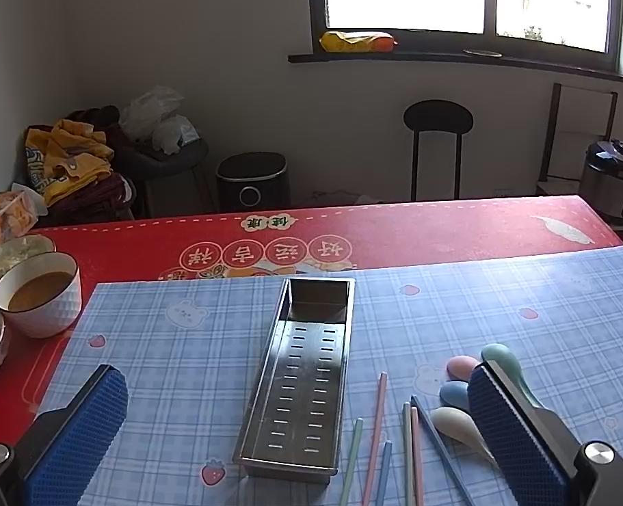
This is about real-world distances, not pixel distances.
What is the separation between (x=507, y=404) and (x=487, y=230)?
0.714m

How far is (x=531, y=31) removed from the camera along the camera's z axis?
1.410 meters

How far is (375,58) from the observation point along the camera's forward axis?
51.50 inches

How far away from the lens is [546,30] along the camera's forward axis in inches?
55.33

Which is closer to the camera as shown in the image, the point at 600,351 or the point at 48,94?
the point at 600,351

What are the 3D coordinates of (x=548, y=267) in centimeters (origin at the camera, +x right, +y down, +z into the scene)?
(40.2, 2.5, 63.3)

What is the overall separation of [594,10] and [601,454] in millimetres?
2093

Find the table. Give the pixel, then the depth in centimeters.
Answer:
(537, 282), 60.5 centimeters

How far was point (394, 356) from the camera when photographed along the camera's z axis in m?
0.507

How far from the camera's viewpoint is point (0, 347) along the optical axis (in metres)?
0.437

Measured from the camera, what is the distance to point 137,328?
55.7cm

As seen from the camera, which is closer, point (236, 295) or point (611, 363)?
point (611, 363)

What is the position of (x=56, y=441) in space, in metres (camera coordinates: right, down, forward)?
(-0.056, 0.042, 0.074)

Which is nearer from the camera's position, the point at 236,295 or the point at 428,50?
the point at 236,295

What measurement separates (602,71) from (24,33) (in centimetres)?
221.4

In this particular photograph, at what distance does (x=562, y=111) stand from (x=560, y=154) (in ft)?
0.618

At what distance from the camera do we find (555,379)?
1.469 ft

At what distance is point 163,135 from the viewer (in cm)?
119.5
